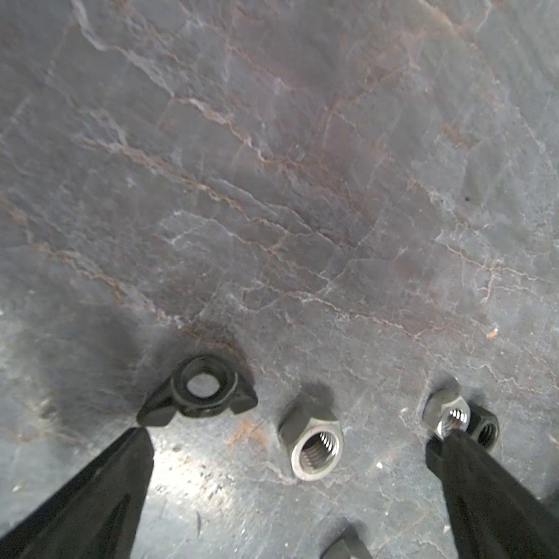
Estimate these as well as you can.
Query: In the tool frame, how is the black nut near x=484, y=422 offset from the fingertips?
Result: It's 4.0 inches to the right, 2.0 inches down and 2.0 inches forward.
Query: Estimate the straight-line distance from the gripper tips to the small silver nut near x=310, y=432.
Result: Roughly 1.0 inches.
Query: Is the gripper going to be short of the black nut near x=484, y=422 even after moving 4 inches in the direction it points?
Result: Nope
